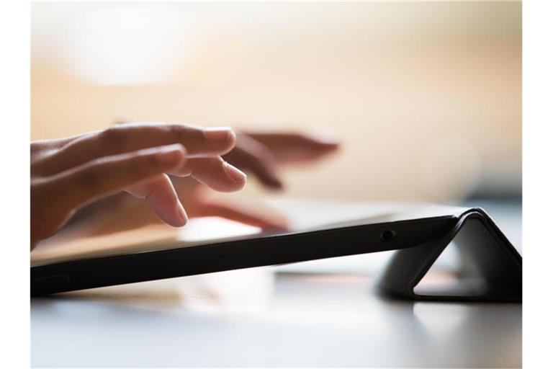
| estimated depth of the folded triangular case stand | 35.8 centimeters |
